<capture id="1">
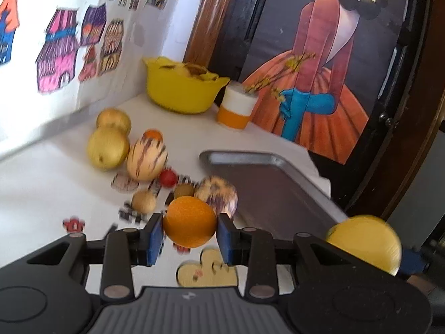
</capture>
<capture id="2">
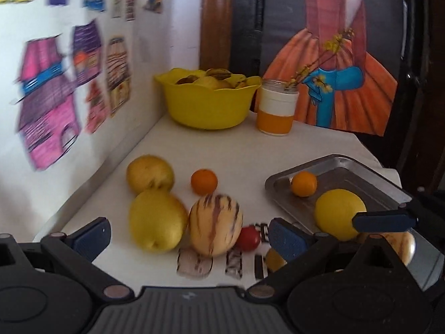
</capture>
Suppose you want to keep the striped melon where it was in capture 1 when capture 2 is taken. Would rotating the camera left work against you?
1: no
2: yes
2
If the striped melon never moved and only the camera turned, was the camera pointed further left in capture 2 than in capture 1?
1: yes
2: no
1
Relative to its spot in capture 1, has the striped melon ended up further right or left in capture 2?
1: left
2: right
2
